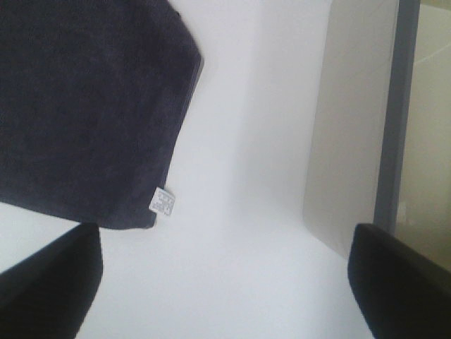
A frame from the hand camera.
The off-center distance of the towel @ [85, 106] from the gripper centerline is 14.2 cm to the left.
